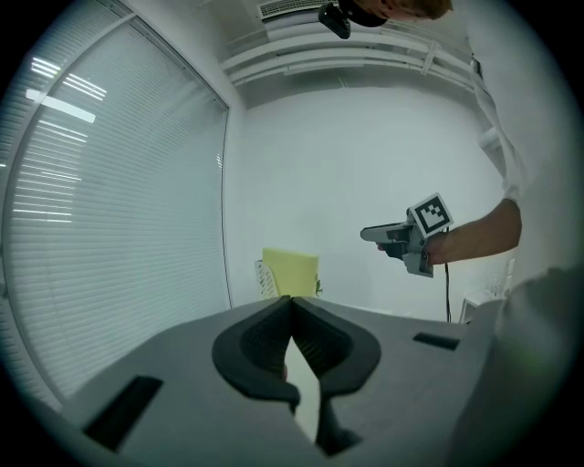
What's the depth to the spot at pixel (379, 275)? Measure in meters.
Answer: around 0.938 meters
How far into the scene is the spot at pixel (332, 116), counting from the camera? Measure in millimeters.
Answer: around 1115 millimeters
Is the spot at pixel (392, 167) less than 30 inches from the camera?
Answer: no
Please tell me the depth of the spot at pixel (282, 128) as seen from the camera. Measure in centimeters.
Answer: around 122.5 centimeters
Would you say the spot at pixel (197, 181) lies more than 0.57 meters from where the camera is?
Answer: yes
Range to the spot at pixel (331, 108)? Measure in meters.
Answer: around 1.125 meters
